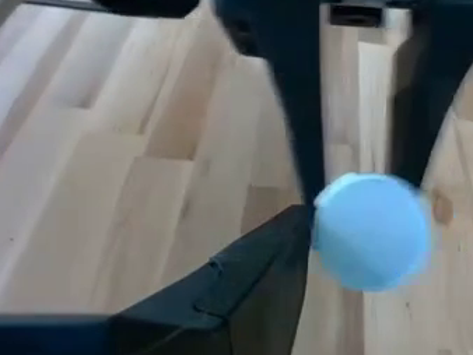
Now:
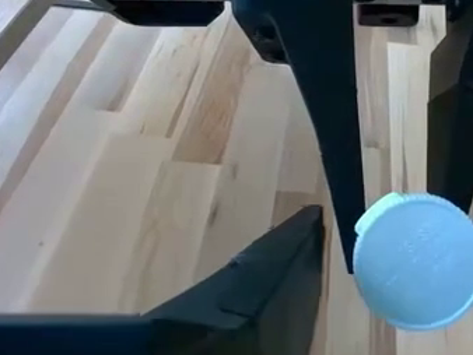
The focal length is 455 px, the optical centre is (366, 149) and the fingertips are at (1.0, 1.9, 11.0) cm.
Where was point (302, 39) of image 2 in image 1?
[276, 34]
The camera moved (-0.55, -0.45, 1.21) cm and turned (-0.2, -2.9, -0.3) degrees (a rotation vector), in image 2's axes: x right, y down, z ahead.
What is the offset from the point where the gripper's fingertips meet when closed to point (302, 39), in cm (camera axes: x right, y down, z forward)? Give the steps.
Match in image 1: (276, 34)
Lens distortion: small
Corrected for the turn = (276, 34) rotated by (0.2, 2.9, 0.3) degrees = (300, 33)
Disparity in y = 33 - 39 = -6 px, too small to triangulate
Depth ≈ 11.8 cm
Right of the camera = (x - centre x) * depth / focal length = (302 - 366) * 11.8 / 455 = -1.7 cm
Down from the camera = (y - centre y) * depth / focal length = (39 - 149) * 11.8 / 455 = -2.9 cm
From the fingertips = (right, down, depth) - fingertips = (-1.7, -2.9, 11.8) - (1.0, 1.9, 11.0) = (-2.7, -4.8, 0.8) cm
Between the fingers? no
